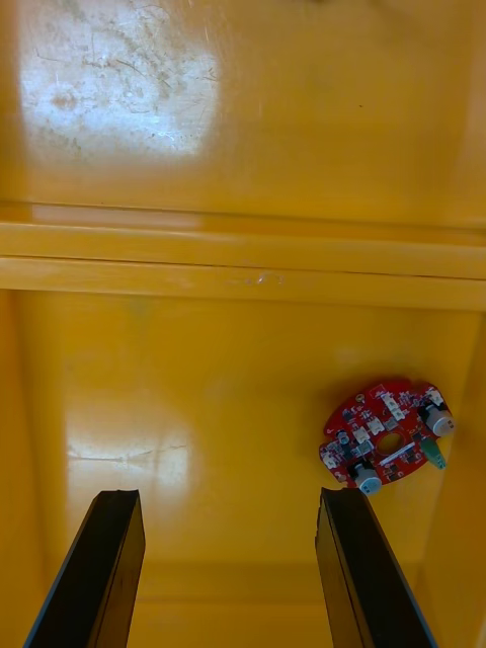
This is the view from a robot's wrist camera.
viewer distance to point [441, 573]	11.6 inches
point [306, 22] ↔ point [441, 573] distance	14.9 inches
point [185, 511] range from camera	11.7 inches
